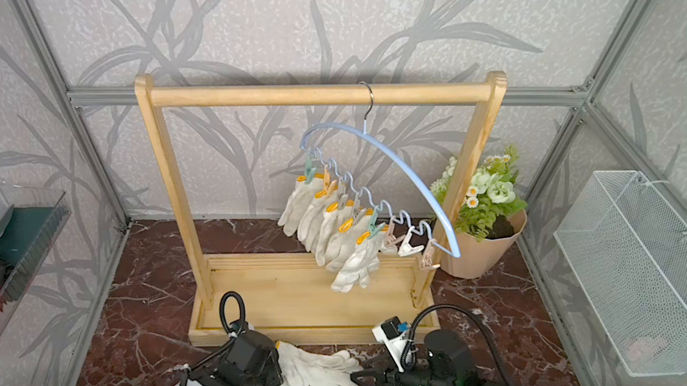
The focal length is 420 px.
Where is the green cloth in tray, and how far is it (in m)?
(15, 243), 0.738 m
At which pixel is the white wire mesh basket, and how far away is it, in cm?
(671, 310), 62.6 cm
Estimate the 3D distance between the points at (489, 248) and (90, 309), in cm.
100.8
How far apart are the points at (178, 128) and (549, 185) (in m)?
0.996
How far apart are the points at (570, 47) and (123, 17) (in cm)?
94.0
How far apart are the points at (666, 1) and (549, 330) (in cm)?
69.7
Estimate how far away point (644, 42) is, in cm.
83.2
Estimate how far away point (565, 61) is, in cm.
92.1
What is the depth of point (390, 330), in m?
0.747
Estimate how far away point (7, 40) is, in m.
0.800
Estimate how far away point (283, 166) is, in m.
1.141
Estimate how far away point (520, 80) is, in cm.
95.7
